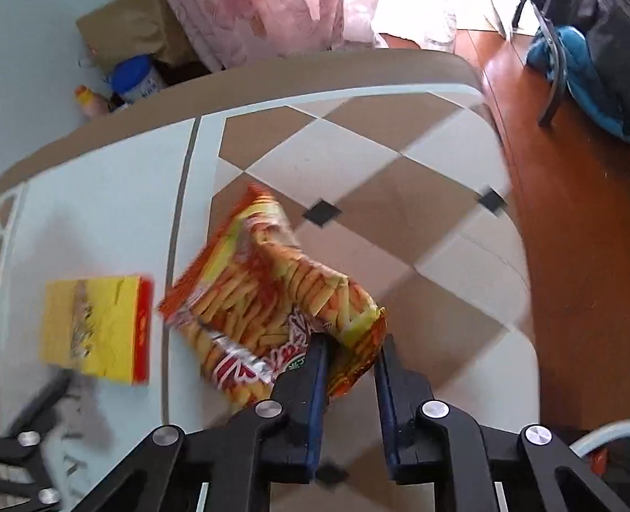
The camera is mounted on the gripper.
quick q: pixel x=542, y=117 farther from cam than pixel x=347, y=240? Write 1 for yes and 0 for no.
1
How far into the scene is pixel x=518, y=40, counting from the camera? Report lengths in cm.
68.7
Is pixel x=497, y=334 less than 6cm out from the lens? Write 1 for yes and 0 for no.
0
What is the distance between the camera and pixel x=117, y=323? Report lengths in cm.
15.1
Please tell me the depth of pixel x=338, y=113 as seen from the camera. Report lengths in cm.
17.3
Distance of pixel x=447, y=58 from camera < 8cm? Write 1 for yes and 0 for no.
0
